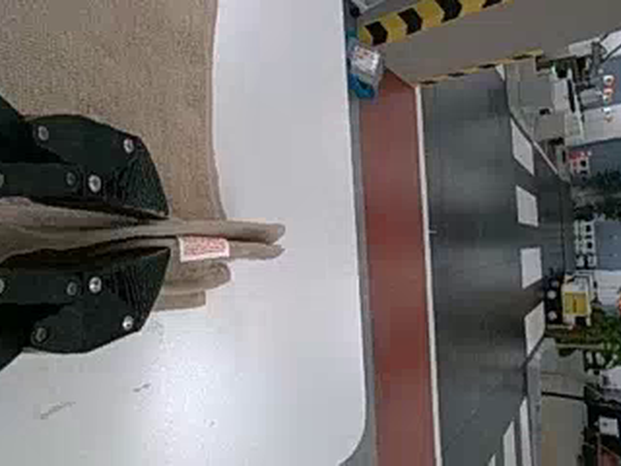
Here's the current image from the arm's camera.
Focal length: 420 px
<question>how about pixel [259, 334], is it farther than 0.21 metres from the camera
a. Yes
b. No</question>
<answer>a</answer>
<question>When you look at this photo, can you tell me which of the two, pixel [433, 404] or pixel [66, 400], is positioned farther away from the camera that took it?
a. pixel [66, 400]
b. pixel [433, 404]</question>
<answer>b</answer>
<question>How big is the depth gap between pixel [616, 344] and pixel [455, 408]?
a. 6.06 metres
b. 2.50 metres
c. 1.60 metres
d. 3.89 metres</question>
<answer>d</answer>
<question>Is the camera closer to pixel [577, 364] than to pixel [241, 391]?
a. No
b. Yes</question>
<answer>a</answer>
